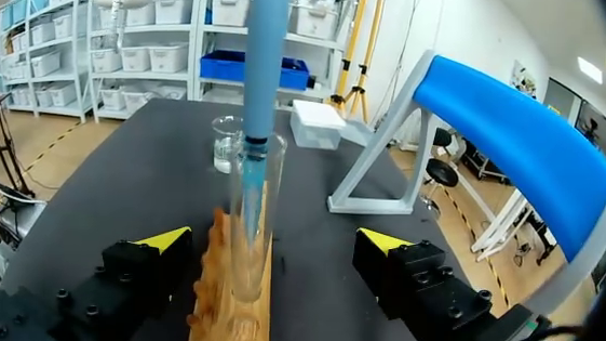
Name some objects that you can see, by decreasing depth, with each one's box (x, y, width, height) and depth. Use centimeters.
- white storage bin: [100, 87, 25, 23]; 181.4 cm
- white storage bin: [149, 43, 39, 30]; 160.1 cm
- blue plastic bin: [200, 50, 109, 41]; 159.5 cm
- white storage bin: [122, 48, 28, 23]; 158.3 cm
- white storage bin: [92, 50, 30, 23]; 153.4 cm
- white storage bin: [295, 4, 43, 35]; 144.9 cm
- white storage bin: [126, 2, 30, 24]; 144.0 cm
- white storage bin: [291, 101, 55, 49]; 48.4 cm
- glass beaker: [212, 116, 31, 58]; 37.0 cm
- glass beaker: [230, 134, 57, 168]; 8.1 cm

